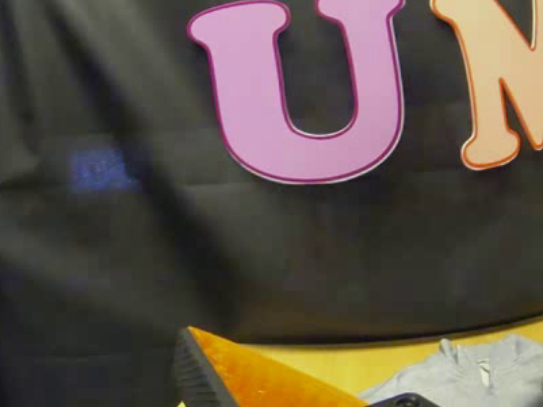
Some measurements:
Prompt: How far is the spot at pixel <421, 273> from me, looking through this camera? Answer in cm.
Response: 70.8

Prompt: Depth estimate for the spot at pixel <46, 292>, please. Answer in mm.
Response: 613

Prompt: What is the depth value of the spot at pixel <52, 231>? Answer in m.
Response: 0.624

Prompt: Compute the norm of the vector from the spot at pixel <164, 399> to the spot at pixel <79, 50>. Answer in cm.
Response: 70.4

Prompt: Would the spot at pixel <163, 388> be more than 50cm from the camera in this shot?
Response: yes

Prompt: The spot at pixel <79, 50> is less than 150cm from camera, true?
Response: yes

